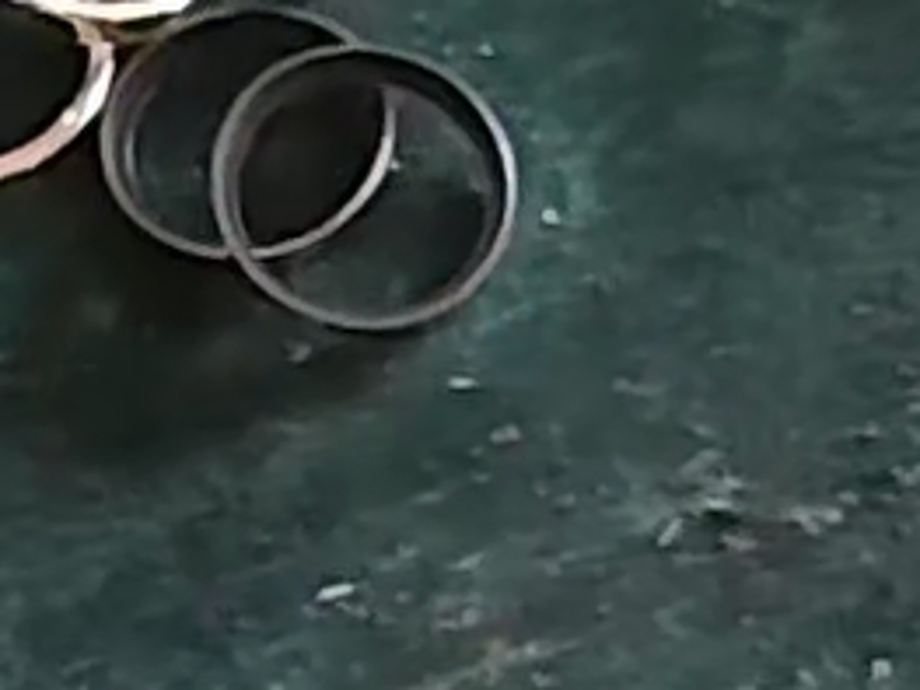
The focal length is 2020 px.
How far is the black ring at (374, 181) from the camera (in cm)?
45.6
